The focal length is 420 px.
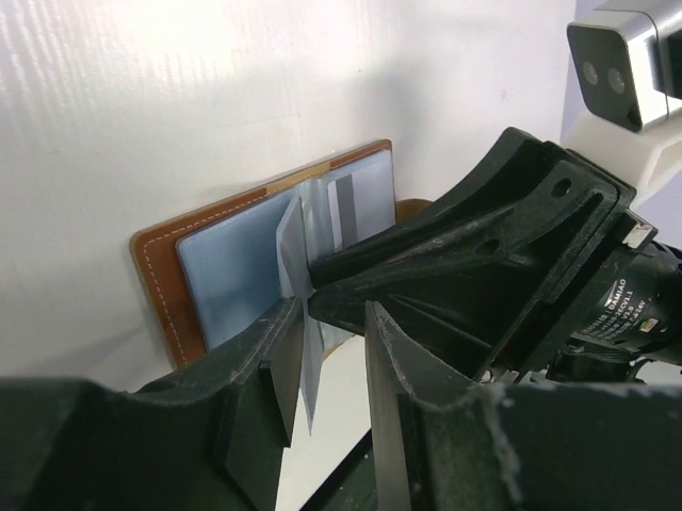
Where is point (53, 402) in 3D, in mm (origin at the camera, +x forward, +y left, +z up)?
(32, 22, -11)

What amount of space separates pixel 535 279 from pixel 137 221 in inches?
5.67

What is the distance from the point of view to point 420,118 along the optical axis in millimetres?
259

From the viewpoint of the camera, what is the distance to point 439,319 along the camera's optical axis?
17.9 centimetres

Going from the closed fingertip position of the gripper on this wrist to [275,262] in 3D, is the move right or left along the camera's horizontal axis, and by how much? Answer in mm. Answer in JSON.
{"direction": "left", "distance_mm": 24}

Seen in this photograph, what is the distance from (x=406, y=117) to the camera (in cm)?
24.5

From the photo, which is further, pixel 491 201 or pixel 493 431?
pixel 491 201

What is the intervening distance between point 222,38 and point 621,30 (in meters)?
0.141

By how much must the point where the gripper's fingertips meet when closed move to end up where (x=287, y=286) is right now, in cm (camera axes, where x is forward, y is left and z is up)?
(2.1, 1.8, 0.4)

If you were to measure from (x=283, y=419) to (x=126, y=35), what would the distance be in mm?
119

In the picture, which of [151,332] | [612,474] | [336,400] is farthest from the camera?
[336,400]

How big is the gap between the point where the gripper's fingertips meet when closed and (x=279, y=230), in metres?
0.039

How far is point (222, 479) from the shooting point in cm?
6.3

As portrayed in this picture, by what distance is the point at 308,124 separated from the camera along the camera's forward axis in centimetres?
18.5

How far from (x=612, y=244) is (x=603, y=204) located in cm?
1.8

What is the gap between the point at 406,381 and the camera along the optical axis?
0.076 metres

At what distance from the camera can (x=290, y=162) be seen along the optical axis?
0.180 m

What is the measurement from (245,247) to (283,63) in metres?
0.077

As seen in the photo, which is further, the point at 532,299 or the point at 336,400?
the point at 336,400

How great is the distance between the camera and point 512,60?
1.221 ft

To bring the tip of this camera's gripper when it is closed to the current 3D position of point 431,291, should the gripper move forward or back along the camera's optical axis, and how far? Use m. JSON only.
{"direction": "forward", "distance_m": 0.024}

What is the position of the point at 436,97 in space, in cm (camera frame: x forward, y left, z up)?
(27.0, -6.2, 10.5)

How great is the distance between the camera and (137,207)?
5.24 inches

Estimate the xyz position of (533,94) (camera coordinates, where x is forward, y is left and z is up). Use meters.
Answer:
(0.440, -0.206, 0.176)

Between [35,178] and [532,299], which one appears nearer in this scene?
[35,178]

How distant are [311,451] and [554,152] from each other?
201 millimetres

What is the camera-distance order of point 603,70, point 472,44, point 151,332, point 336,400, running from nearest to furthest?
point 151,332 → point 603,70 → point 336,400 → point 472,44
